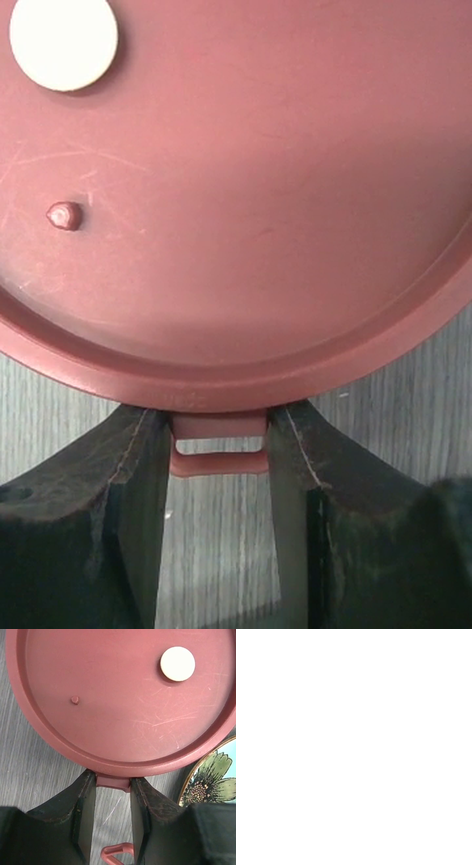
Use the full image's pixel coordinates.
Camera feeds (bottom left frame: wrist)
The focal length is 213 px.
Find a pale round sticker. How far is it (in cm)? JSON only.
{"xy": [177, 664], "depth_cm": 12.2}
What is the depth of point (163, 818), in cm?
6.7
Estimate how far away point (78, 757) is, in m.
0.12
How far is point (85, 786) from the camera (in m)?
0.11
